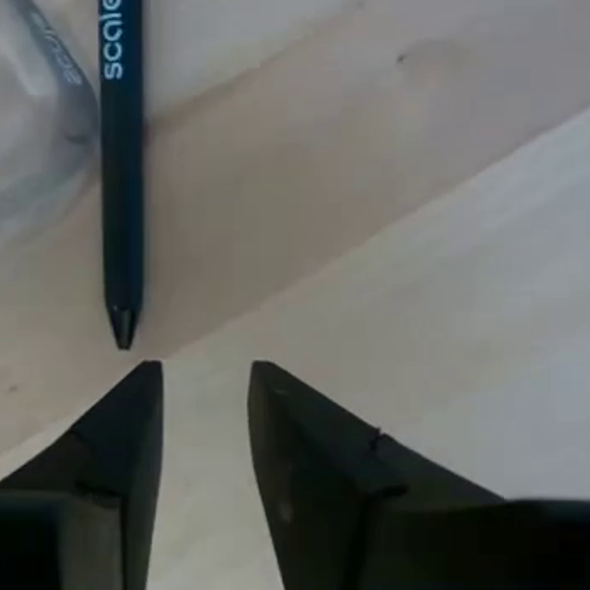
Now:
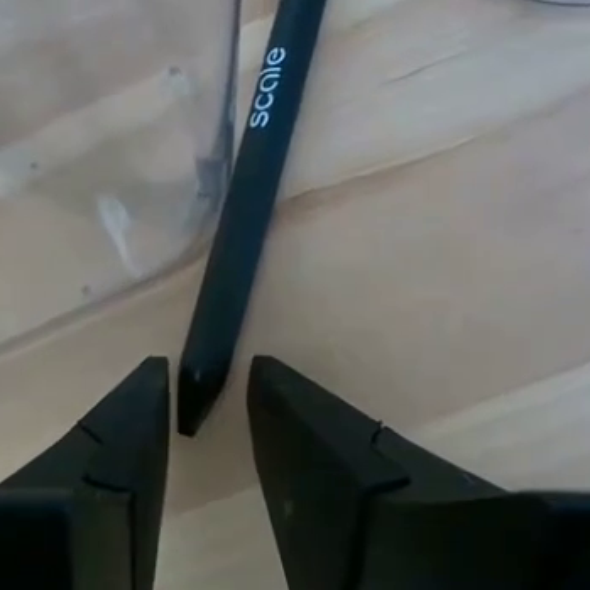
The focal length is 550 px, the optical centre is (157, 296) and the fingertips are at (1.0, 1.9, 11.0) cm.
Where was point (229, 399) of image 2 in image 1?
[150, 310]
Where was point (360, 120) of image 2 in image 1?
[195, 35]
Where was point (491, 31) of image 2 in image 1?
out of view
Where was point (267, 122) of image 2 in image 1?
[122, 73]
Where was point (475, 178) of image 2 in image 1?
[303, 77]
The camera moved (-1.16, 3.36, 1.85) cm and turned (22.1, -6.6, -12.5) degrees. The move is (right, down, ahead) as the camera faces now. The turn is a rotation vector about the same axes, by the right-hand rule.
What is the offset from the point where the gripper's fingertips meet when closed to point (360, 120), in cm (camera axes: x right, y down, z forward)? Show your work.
In image 1: (195, 35)
Lens distortion: small
Corrected for the turn = (195, 35) rotated by (-22.1, 6.6, 12.5) degrees = (283, 280)
Parallax in y = 280 - 120 = 160 px
Pixels from centre = 280 - 296 = -16 px
Depth = (focal length × move down - pixels from centre × move ahead) / parallax = (550 × 3.36 - (-16) × 1.85) / 160 = (1848 - (-29.6)) / 160 = 1877.6 / 160 = 11.7 cm
Right of the camera = (x - centre x) × depth / focal length = (360 - 157) × 11.7 / 550 = 4.3 cm
Down from the camera = (y - centre y) × depth / focal length = (120 - 296) × 11.7 / 550 = -3.7 cm
From the fingertips = (right, down, depth) - fingertips = (4.3, -3.7, 11.7) - (1.0, 1.9, 11.0) = (3.3, -5.6, 0.7) cm
Between the fingers? no
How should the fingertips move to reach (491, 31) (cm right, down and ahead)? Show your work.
In image 1: out of view, so can't triangulate
Depth by eye ≈ 11.6 cm
Right of the camera ≈ 7.2 cm
Down from the camera ≈ -5.7 cm
From the fingertips = (right, down, depth) - fingertips = (7.2, -5.7, 11.6) - (1.0, 1.9, 11.0) = (6.2, -7.6, 0.6) cm
Between the fingers? no
